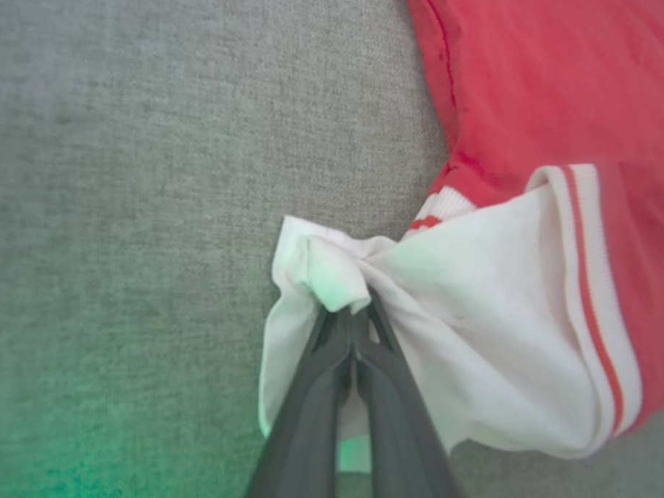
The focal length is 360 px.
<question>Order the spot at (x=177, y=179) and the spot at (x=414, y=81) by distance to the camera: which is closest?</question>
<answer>The spot at (x=177, y=179)</answer>
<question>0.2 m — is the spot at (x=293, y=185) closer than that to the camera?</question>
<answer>Yep</answer>
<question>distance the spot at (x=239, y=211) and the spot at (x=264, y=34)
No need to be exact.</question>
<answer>Roughly 0.06 m</answer>
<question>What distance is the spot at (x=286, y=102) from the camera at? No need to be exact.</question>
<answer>Roughly 0.11 m</answer>
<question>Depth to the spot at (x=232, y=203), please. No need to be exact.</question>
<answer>Roughly 0.10 m</answer>
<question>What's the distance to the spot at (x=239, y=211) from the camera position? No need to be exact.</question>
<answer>Roughly 0.10 m</answer>
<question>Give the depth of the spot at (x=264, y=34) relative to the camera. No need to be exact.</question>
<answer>Roughly 0.12 m</answer>
